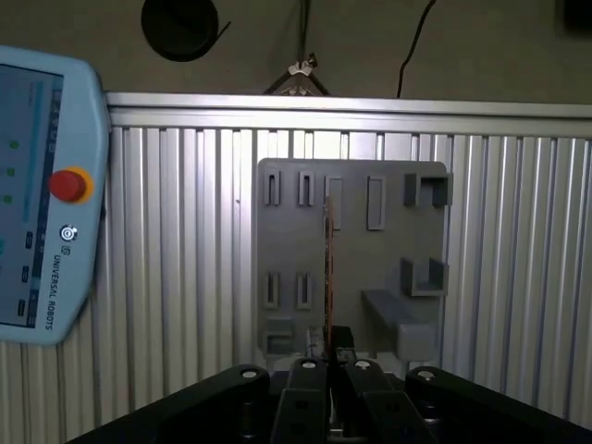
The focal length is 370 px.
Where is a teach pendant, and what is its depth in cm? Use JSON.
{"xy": [43, 195], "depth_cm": 36.5}
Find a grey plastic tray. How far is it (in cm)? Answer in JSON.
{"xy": [351, 305], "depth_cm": 41.0}
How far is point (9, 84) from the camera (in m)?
0.354
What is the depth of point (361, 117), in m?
0.402
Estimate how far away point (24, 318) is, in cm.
37.8
